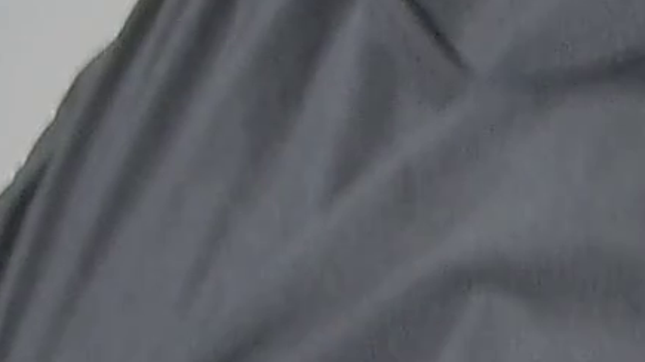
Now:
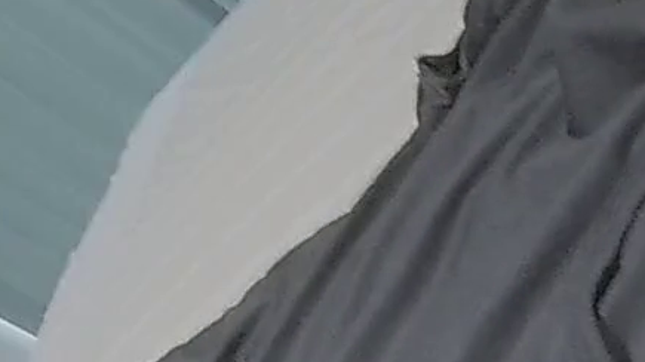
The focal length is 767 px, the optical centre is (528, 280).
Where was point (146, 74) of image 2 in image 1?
out of view
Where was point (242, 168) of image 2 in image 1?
[35, 36]
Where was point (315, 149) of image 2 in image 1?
out of view
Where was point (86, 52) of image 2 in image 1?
out of view
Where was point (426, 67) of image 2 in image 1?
out of view
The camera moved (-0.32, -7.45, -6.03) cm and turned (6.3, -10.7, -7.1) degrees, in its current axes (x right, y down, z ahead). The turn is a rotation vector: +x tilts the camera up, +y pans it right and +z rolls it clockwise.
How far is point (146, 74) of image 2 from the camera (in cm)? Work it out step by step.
In image 1: out of view, so can't triangulate
Depth by eye ~ 179.9 cm
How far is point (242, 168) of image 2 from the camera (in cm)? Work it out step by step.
In image 1: (35, 36)
Lens distortion: too large to triangulate
Depth by eye ~ 71.9 cm
